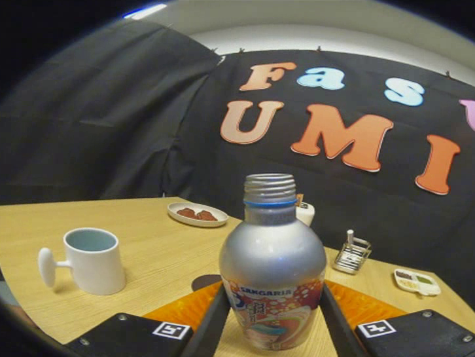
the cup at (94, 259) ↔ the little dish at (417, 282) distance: 78.1 centimeters
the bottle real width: 6.0 centimeters
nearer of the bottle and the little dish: the bottle
